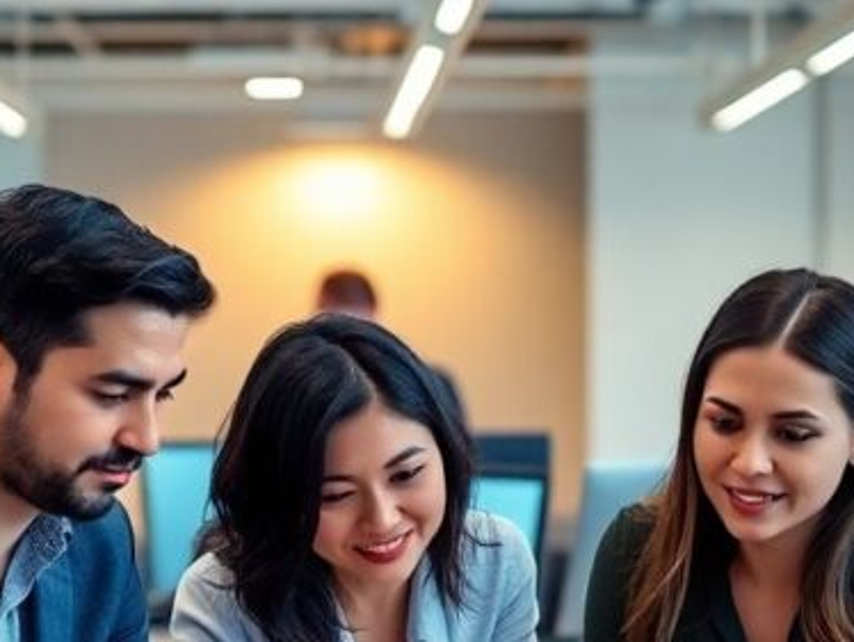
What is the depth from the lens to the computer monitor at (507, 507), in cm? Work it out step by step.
Opposite edges: (536, 476), (536, 559)
Physical span across the view: about 16.7 cm
Span in pixels = 559 - 476 = 83 px
Focal length: about 2390 px
Depth = focal length * physical span / span in pixels = 2390 * 16.7 / 83 = 480.9 cm
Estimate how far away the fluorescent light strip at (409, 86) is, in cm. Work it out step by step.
Opposite edges: (434, 45), (391, 139)
Physical span across the view: about 37.2 cm
Span in pixels = sqrt((434 - 391)^2 + (139 - 45)^2) = 103 px
Depth = focal length * physical span / span in pixels = 2390 * 37.2 / 103 = 863.2 cm
